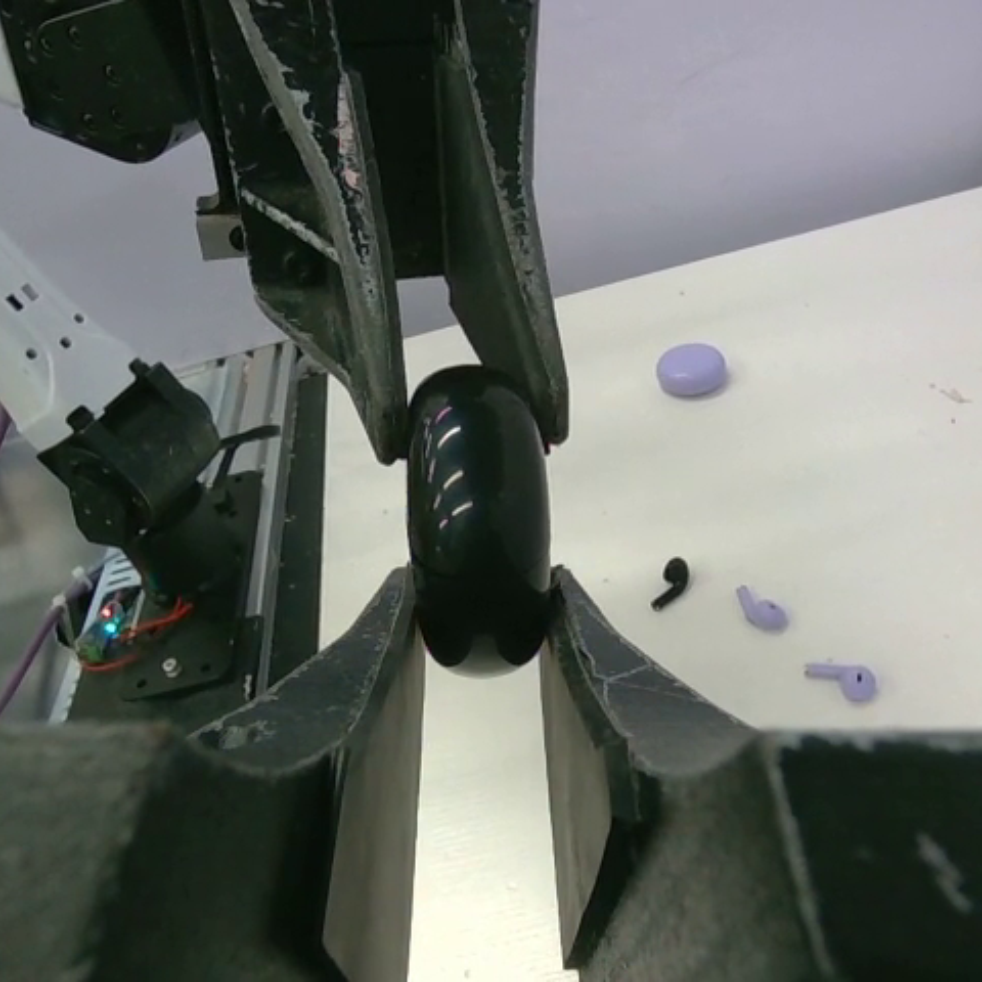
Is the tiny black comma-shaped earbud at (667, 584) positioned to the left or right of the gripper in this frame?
right
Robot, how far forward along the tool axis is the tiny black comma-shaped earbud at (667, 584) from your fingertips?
164 mm
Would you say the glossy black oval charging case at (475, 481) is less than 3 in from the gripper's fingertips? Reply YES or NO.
YES
